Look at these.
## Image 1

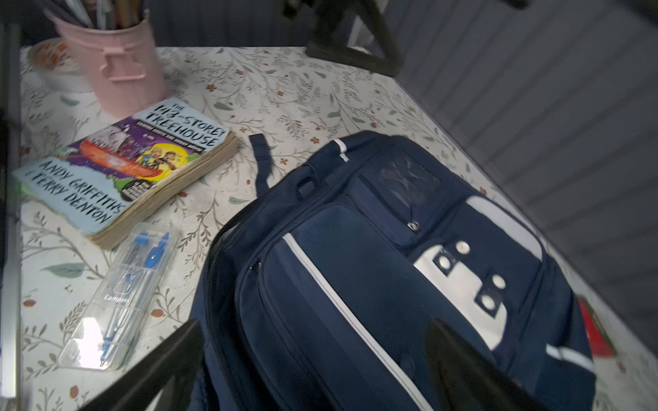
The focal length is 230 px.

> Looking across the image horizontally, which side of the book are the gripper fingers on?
right
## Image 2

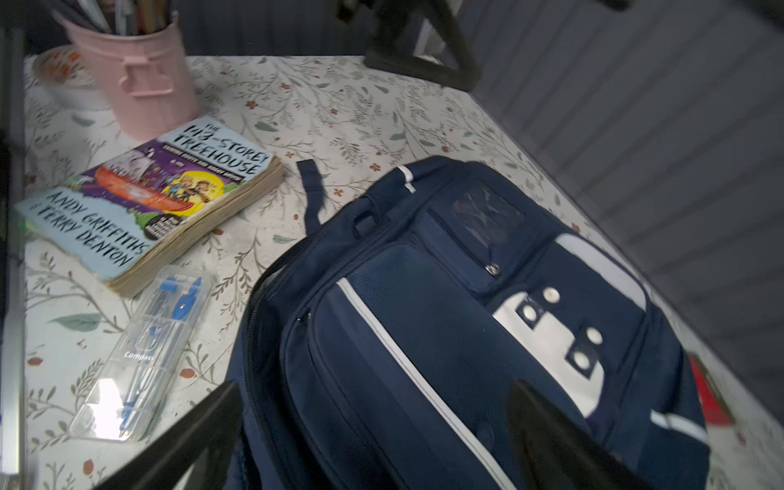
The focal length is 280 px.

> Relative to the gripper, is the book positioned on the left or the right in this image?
left
